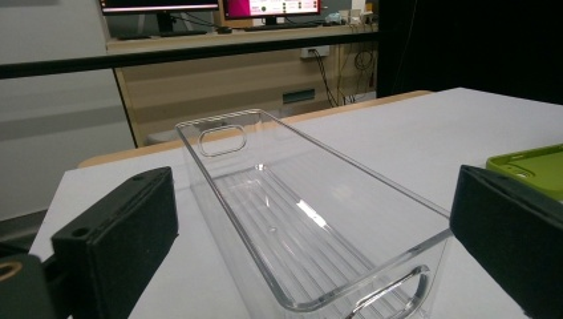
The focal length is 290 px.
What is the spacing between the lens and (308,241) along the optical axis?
9.38 inches

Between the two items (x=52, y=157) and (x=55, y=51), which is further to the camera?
(x=52, y=157)

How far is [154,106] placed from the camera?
4.551ft

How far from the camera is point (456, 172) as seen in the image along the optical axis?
331mm

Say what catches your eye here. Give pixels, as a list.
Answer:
- clear bin (292, 219)

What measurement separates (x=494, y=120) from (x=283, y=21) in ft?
5.59

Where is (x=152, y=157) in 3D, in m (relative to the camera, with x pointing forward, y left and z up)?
(0.418, 0.189, 0.002)

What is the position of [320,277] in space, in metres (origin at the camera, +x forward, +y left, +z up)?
(0.204, -0.028, -0.084)

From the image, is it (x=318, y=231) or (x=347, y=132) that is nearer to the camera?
(x=318, y=231)

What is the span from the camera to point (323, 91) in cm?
178.1

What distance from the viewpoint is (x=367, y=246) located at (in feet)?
0.70

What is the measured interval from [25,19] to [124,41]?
0.33 metres

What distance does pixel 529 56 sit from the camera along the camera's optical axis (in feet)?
3.40

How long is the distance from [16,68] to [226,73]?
0.82 m

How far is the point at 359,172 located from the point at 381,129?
0.29 metres

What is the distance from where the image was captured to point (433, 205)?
15.2cm

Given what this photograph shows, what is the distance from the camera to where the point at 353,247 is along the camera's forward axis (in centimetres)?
22.8

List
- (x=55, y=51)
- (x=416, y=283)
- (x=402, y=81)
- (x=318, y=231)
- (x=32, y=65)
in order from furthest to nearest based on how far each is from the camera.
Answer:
(x=402, y=81), (x=55, y=51), (x=32, y=65), (x=318, y=231), (x=416, y=283)
